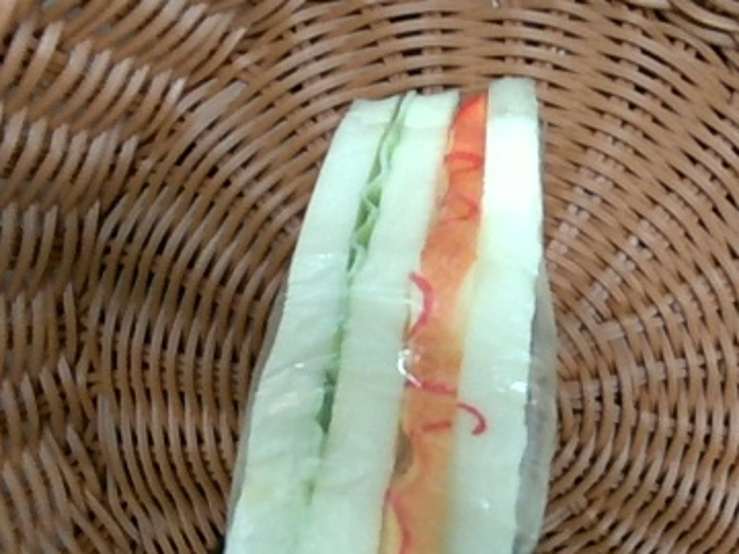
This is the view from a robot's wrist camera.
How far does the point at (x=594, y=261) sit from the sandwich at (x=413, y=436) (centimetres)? Somewhere around 9.2 cm.
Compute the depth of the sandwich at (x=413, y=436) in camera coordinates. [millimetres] I'd say 141 mm.
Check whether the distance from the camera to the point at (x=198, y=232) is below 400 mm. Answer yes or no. Yes.
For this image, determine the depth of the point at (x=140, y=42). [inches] Maybe 7.7 in.
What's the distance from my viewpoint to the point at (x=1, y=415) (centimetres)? I'd say 21.4 cm.
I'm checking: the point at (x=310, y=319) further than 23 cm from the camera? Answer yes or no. No.
